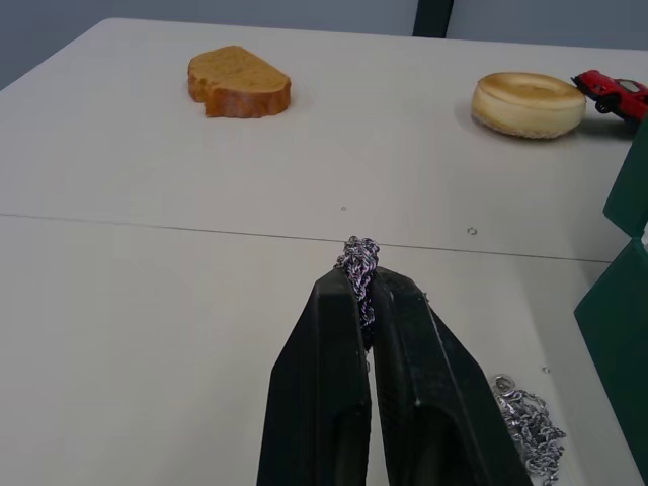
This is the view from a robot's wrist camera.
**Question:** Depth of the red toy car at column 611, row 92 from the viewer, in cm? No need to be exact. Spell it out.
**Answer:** Thirty-three centimetres

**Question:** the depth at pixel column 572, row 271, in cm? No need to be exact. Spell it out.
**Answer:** Twenty-four centimetres

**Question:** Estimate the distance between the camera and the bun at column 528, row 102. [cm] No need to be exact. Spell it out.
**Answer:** Thirty-two centimetres

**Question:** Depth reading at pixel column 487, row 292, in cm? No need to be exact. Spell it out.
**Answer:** Twenty-three centimetres

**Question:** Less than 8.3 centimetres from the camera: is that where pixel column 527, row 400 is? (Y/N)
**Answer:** N

